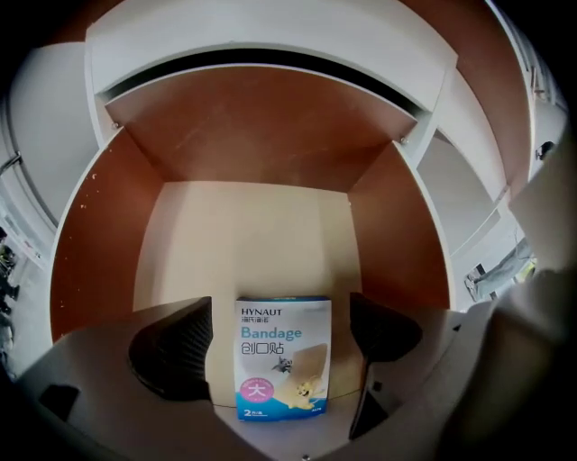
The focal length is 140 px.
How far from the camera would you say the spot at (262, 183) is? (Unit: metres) Around 0.17 m.
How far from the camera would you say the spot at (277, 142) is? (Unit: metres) It's 0.12 m away.
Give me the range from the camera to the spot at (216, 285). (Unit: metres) Looks like 0.13 m.
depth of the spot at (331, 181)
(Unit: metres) Its depth is about 0.17 m.
